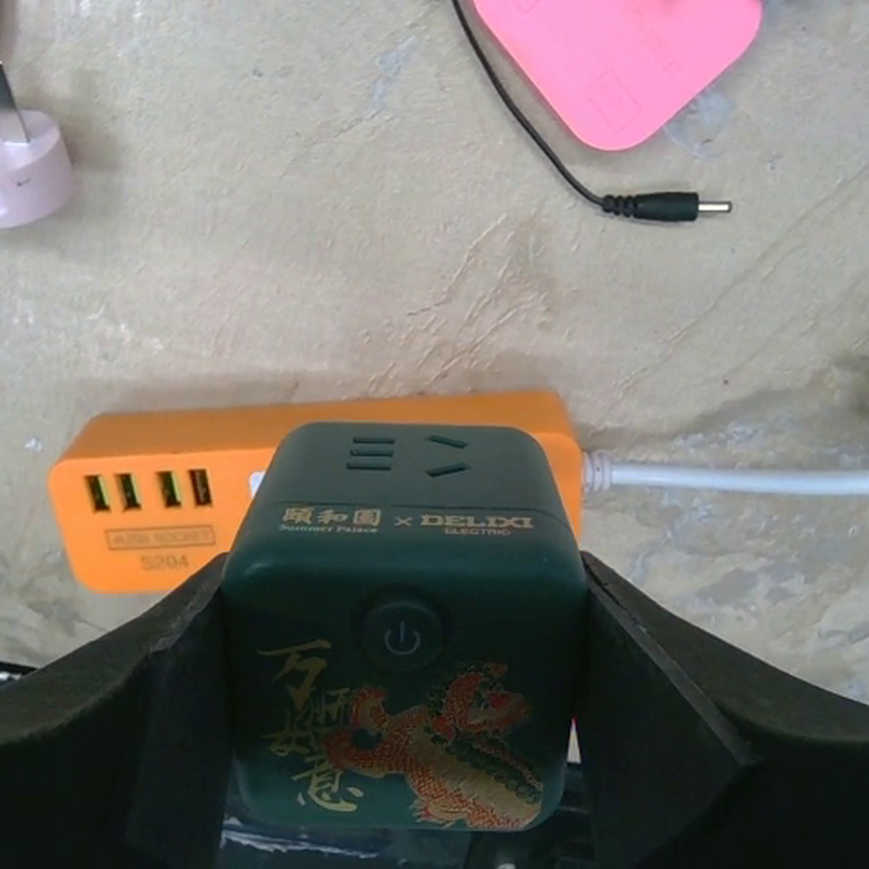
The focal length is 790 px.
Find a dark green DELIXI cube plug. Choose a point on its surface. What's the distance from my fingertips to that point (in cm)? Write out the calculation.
Where the fingertips would meet: at (408, 585), depth: about 14.8 cm
Dark green DELIXI cube plug: at (406, 571), depth: about 11.5 cm
Ahead = object depth - fingertip depth = 11.5 - 14.8 = -3.3 cm
Right of the fingertips: about 0.0 cm
Down from the fingertips: about -0.8 cm
Straight-line distance = sqrt(ahead^2 + right^2 + down^2) = sqrt((-3.3)^2 + 0.0^2 + (-0.8)^2) = 3.4 cm
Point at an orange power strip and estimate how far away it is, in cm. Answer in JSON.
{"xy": [156, 478], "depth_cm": 23.2}
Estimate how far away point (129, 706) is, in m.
0.087
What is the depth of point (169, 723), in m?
0.101
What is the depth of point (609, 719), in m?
0.119
